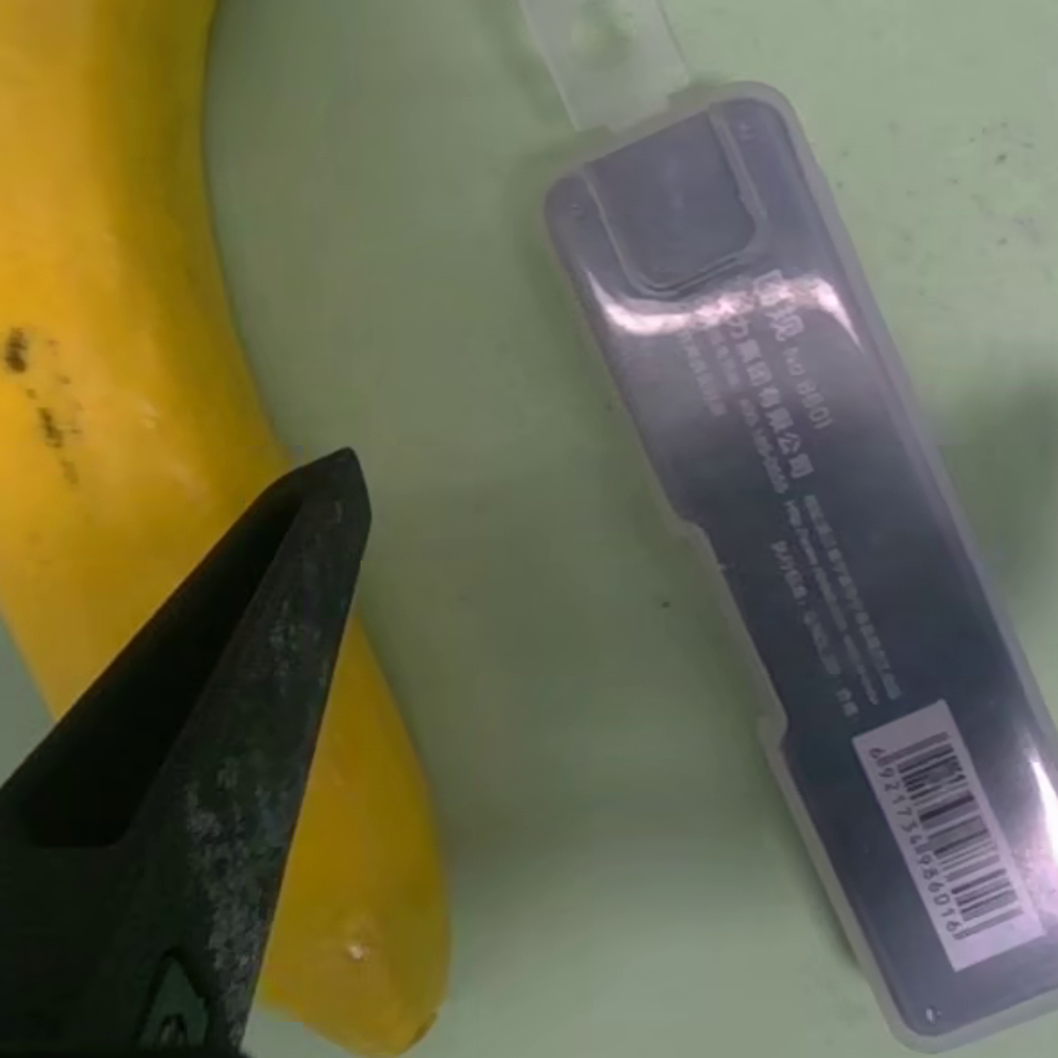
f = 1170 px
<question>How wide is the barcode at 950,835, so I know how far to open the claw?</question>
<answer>roughly 1.2cm</answer>
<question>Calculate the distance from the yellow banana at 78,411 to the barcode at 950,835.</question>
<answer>roughly 11.6cm</answer>
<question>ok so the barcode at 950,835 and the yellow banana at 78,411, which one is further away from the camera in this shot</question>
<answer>the barcode</answer>
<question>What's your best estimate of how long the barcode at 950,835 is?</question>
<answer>roughly 3.3cm</answer>
